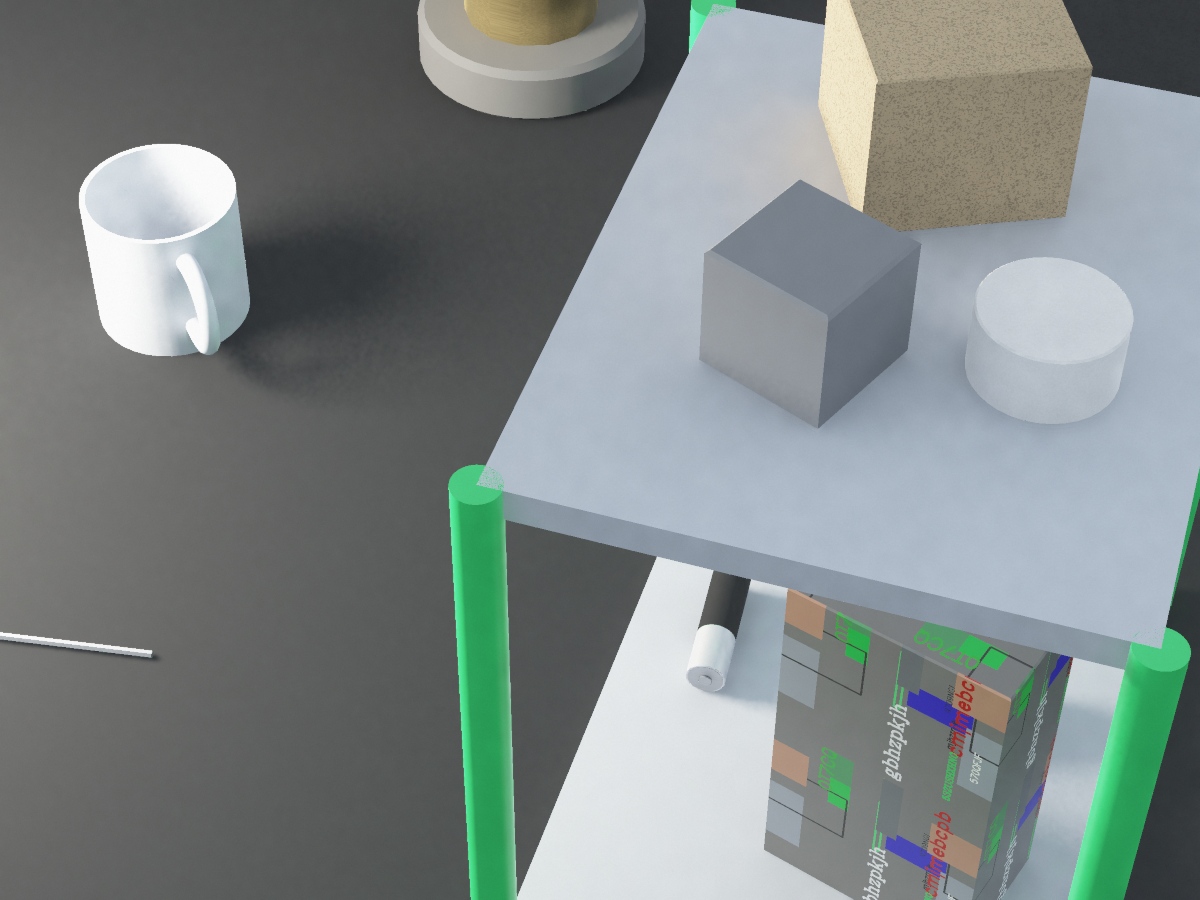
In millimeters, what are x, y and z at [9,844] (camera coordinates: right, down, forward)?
(-258, 172, 1086)

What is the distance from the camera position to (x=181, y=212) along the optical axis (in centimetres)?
133.3

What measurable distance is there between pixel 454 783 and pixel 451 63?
0.493 meters

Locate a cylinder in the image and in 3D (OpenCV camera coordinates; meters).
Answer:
[1048, 340], at (0.152, -0.037, 0.841)

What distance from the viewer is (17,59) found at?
4.863 feet

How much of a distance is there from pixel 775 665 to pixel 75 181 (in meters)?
0.523

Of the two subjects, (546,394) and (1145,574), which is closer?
(1145,574)

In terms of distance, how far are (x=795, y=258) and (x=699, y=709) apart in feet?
1.117

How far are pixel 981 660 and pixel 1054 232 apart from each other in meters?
0.162

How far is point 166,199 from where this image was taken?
1326 mm

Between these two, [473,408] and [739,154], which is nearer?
[739,154]

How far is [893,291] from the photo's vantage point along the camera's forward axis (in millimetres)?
845

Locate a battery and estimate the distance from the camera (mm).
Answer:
(717, 631), 1131 mm

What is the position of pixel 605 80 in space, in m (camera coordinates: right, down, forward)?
(0.003, -0.214, 1.440)

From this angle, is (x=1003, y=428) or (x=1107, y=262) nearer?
(x=1003, y=428)

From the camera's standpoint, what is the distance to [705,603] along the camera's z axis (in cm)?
115.0

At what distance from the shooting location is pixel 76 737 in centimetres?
112.7

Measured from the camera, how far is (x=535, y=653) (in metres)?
1.163

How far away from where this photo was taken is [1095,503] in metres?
0.829
